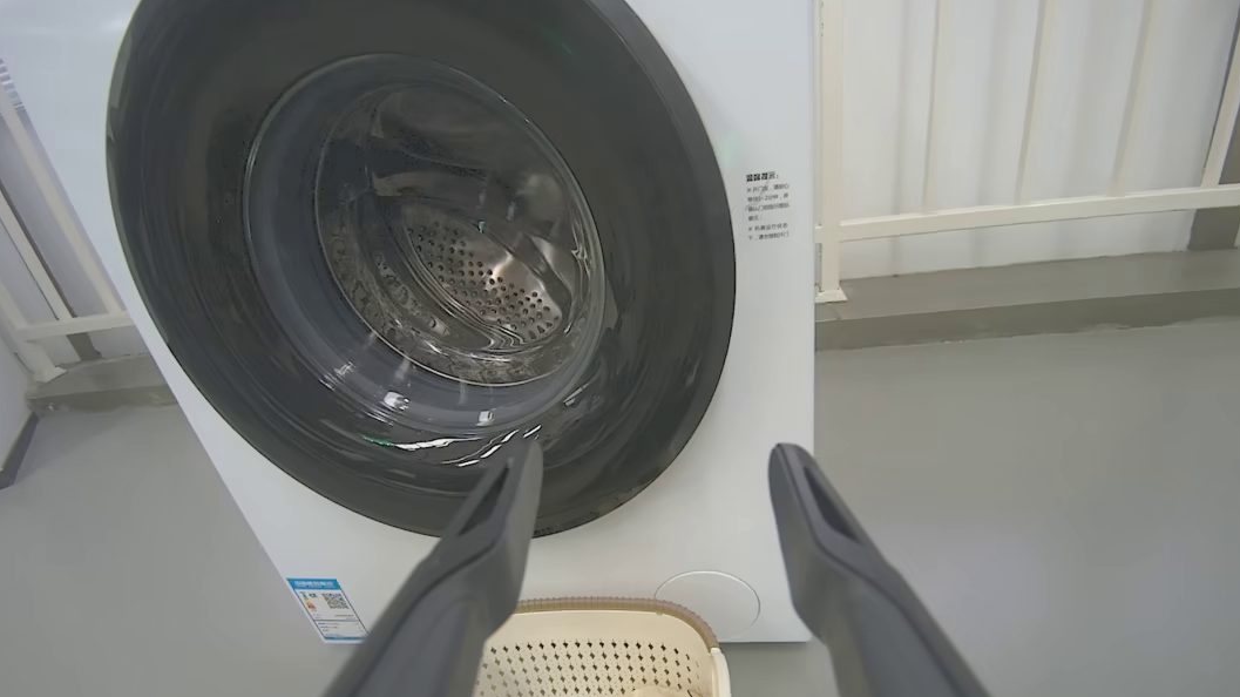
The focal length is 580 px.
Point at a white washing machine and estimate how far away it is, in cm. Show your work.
Location: (431, 157)
Edge pixels: (119, 291), (811, 291)
Apparent span = 811 - 119 = 692 px
Real span ≈ 54.9 cm
Depth = focal length × real span / apparent span = 580 × 54.9 / 692 = 46.0 cm
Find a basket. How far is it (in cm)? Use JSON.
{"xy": [576, 650], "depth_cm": 54.2}
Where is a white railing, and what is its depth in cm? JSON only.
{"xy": [1213, 193], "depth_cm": 101.4}
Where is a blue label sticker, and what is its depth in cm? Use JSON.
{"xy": [322, 595], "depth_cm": 61.7}
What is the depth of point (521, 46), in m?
0.334
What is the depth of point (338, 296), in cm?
49.8
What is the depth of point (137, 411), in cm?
131.3
